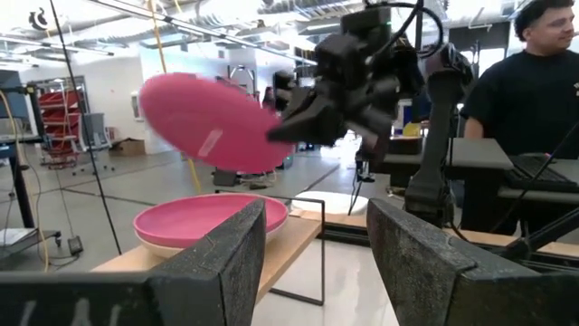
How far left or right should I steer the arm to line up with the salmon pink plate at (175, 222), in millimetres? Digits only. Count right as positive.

-165

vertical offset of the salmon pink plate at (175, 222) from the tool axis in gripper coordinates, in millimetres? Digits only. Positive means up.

-147

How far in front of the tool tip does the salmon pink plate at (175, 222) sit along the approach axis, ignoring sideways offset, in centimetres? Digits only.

24.1

